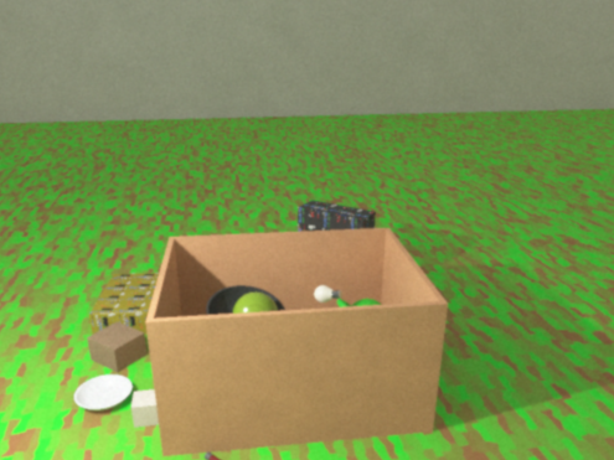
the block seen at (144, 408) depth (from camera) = 813 millimetres
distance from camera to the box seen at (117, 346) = 945 millimetres
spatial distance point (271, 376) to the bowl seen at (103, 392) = 333 millimetres
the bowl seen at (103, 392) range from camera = 896 millimetres
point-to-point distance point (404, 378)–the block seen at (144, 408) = 392 millimetres
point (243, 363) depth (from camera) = 729 millimetres
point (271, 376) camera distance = 742 millimetres
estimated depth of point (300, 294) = 1032 millimetres
